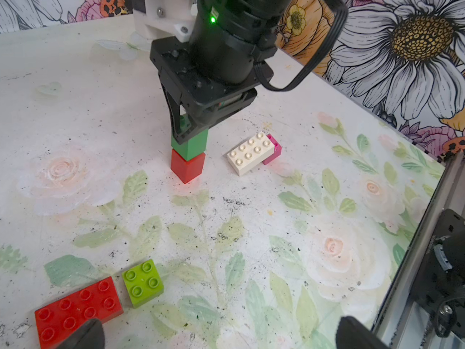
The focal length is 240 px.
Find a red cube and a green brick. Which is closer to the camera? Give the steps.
Red cube: at (186, 169), depth ≈ 30.6 cm
Green brick: at (141, 277), depth ≈ 23.3 cm
Compare the depths: 23.3 < 30.6
Answer: green brick
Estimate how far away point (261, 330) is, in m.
0.247
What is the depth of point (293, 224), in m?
0.327
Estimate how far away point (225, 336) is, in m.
0.238
